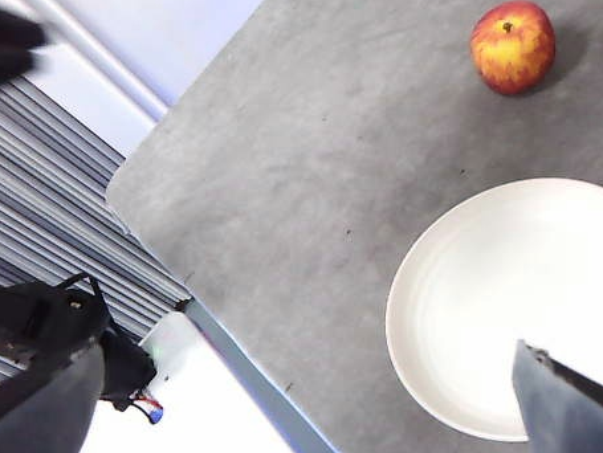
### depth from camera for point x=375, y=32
approx. 72.9 centimetres

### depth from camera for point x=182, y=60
approx. 153.3 centimetres

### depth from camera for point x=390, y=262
approx. 52.7 centimetres

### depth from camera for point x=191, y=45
approx. 152.6 centimetres

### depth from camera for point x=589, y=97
approx. 49.6 centimetres

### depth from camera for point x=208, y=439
approx. 53.8 centimetres

